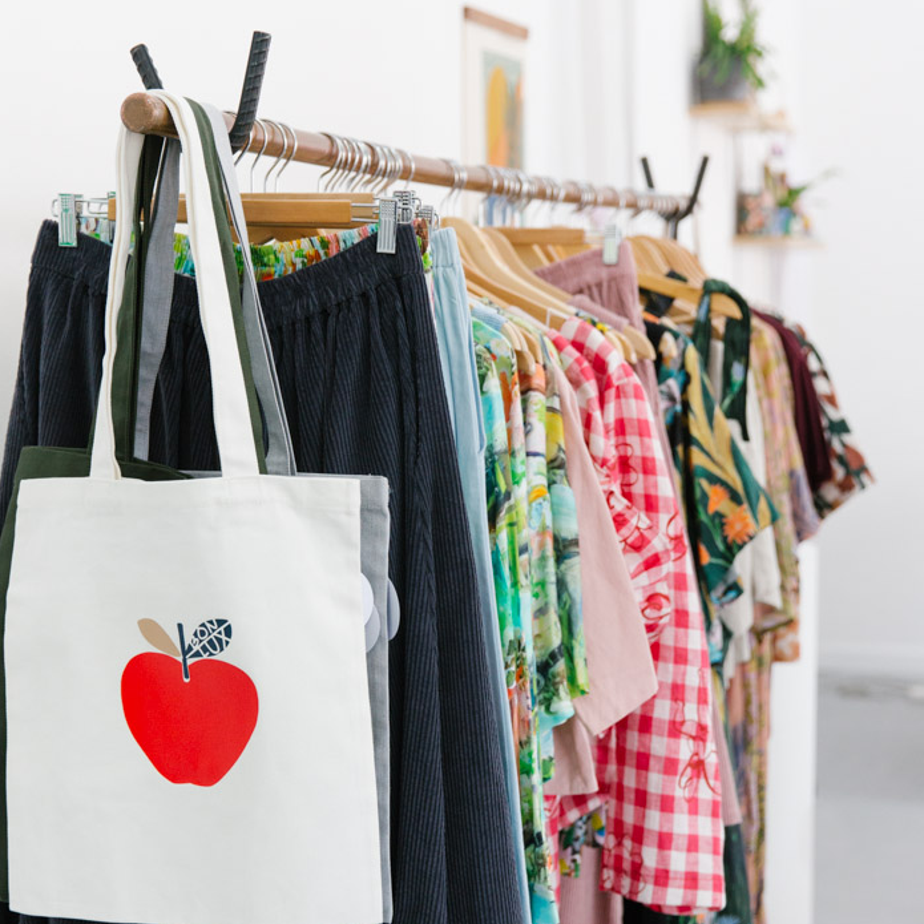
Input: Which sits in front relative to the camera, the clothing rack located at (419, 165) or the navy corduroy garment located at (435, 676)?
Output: The navy corduroy garment
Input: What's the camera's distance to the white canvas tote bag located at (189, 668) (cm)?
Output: About 195.9 centimeters
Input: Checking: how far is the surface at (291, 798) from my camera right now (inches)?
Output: About 76.4 inches
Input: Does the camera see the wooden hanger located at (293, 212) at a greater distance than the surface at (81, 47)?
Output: Nope
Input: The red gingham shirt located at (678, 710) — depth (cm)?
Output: About 273.4 centimeters
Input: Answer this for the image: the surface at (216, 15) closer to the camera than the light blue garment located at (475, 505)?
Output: Nope
